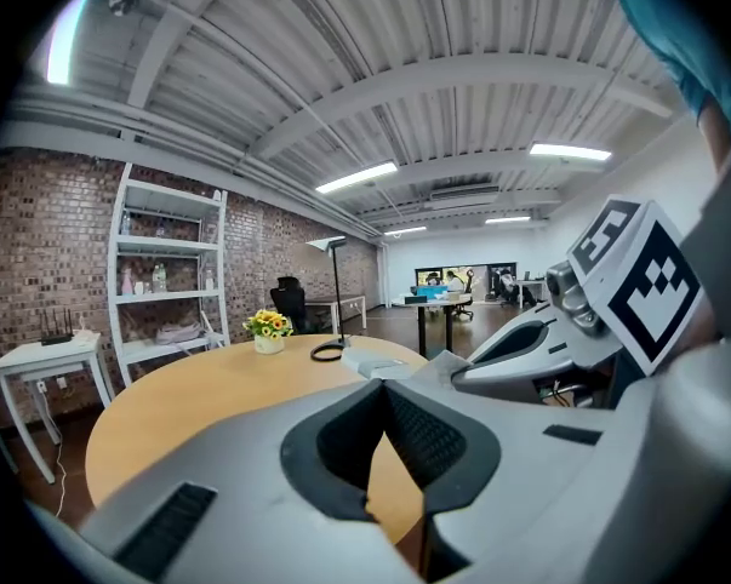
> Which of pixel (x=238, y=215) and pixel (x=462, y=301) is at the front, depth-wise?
Pixel (x=462, y=301).
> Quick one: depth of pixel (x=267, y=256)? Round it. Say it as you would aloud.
Two hundred seventy-two centimetres.
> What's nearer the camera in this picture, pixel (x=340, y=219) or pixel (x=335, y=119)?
Pixel (x=335, y=119).
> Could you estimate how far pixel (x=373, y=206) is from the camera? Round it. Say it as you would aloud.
Four hundred fifty-nine centimetres.
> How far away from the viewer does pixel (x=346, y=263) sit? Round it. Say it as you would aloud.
Four hundred ninety-three centimetres.
